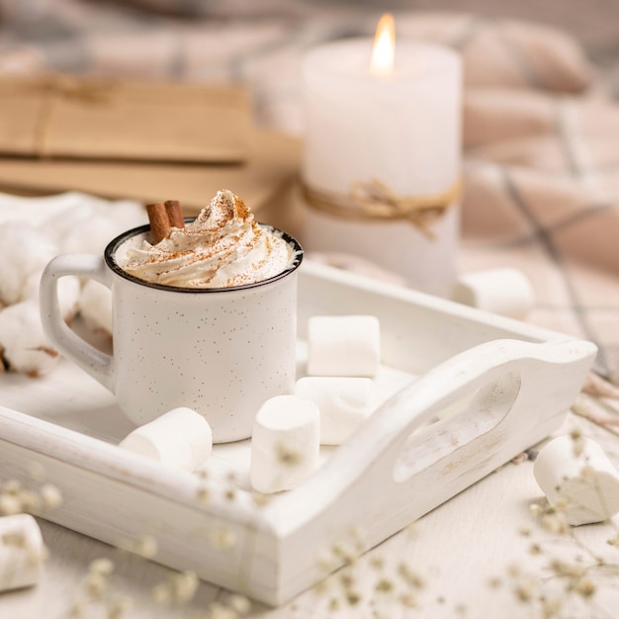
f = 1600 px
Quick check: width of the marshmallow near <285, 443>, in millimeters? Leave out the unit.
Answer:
26
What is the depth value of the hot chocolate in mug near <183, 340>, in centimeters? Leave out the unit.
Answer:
62.1
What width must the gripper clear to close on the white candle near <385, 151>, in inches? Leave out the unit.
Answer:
3.4
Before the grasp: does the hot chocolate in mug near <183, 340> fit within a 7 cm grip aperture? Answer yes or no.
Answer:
No
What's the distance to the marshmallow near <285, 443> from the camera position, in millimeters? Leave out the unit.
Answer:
598
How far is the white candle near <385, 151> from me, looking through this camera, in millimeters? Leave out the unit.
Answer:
863
